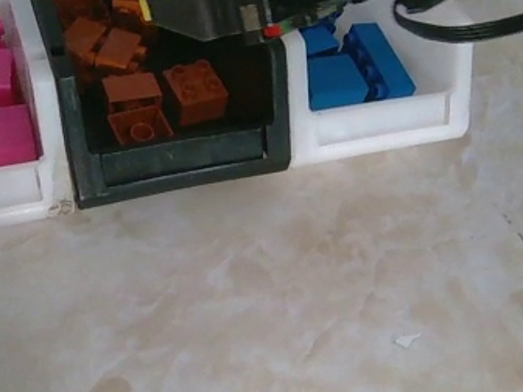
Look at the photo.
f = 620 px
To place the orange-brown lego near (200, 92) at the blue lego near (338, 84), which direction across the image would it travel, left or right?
Right.
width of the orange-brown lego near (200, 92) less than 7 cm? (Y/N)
Y.
